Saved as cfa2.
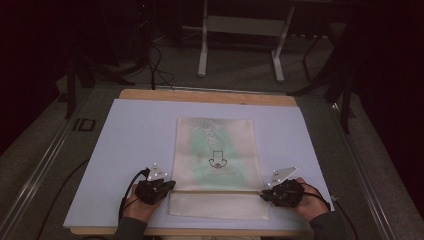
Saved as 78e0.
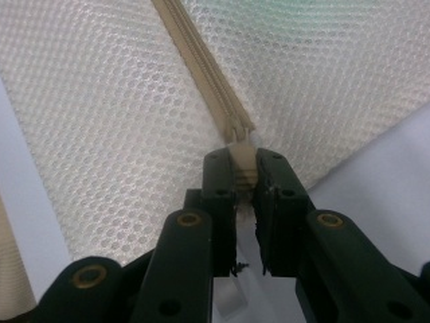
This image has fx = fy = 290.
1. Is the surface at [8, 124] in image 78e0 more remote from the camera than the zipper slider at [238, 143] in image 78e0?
Yes.
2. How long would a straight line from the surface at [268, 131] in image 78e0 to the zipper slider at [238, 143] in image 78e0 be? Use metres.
Around 0.032 m.
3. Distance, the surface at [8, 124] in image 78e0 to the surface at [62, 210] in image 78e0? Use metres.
Looks like 0.056 m.
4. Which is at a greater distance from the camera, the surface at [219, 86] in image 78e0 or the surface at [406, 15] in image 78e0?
The surface at [406, 15] in image 78e0, I'd say.
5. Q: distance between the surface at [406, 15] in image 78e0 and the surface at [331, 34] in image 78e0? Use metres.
Roughly 0.038 m in a straight line.
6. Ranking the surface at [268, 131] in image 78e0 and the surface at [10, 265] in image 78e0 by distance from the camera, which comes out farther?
The surface at [10, 265] in image 78e0 is deeper.
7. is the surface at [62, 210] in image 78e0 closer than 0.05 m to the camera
No.
